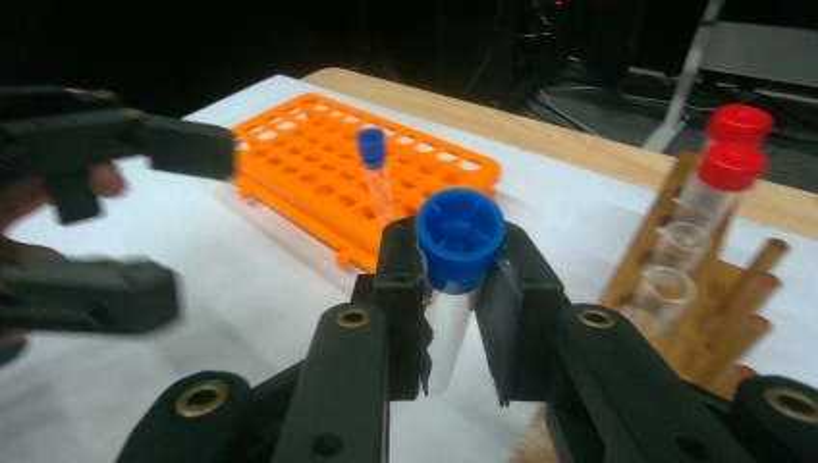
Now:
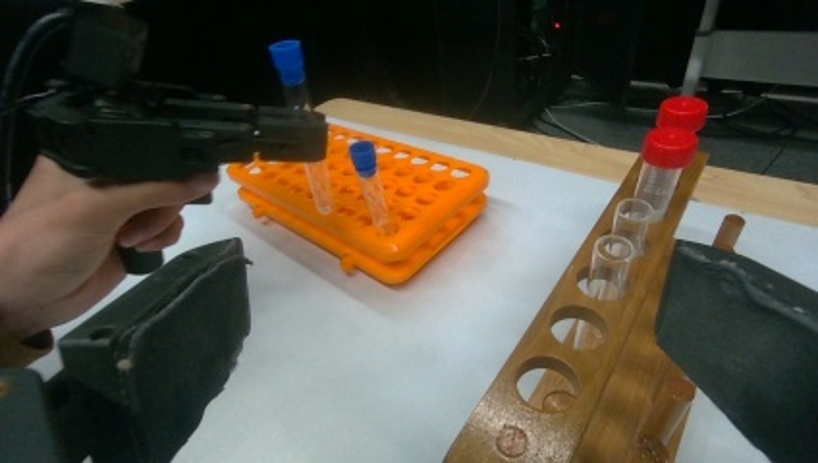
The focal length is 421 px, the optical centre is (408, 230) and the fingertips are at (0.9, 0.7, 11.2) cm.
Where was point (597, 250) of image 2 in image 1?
[650, 284]
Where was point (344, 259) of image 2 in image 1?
[340, 253]
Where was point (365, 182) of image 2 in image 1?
[369, 171]
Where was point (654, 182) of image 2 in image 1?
[700, 200]
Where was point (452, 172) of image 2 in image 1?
[461, 163]
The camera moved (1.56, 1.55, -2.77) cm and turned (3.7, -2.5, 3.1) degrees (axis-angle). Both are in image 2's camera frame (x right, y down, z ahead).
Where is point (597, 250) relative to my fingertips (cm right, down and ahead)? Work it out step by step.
Match in image 1: (650, 284)
Lens distortion: small
Corrected for the turn = (650, 284) rotated by (-3.7, 2.5, -3.1) degrees = (681, 300)
Shift in x = 681 - 597 = 84 px
Pixels from centre = 681 - 408 = 273 px
Depth = (focal length * move right - pixels from centre * move ahead) / shift = (421 * 1.56 - 273 * (-2.77)) / 84 = (656.76 - (-756.21)) / 84 = 1412.97 / 84 = 16.8 cm
Right of the camera = (x - centre x) * depth / focal length = (597 - 408) * 16.8 / 421 = 7.5 cm
Down from the camera = (y - centre y) * depth / focal length = (250 - 230) * 16.8 / 421 = 0.8 cm
From the fingertips = (right, down, depth) - fingertips = (7.5, 0.8, 16.8) - (0.9, 0.7, 11.2) = (6.6, 0.1, 5.6) cm
Would the fingertips close on that exact spot? no
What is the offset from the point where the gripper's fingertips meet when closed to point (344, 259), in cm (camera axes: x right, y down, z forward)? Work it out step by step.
Match in image 1: (340, 253)
Lens distortion: small
Corrected for the turn = (340, 253) rotated by (-3.7, 2.5, -3.1) degrees = (360, 283)
Shift in y = 283 - 259 = 24 px
Pixels from centre = 283 - 230 = 53 px
Depth = (focal length * move down - pixels from centre * move ahead) / shift = (421 * 1.55 - 53 * (-2.77)) / 24 = (652.55 - (-146.81)) / 24 = 799.36 / 24 = 33.3 cm
Right of the camera = (x - centre x) * depth / focal length = (344 - 408) * 33.3 / 421 = -5.1 cm
Down from the camera = (y - centre y) * depth / focal length = (259 - 230) * 33.3 / 421 = 2.3 cm
From the fingertips = (right, down, depth) - fingertips = (-5.1, 2.3, 33.3) - (0.9, 0.7, 11.2) = (-6.0, 1.6, 22.1) cm
Would the fingertips close on that exact spot? no
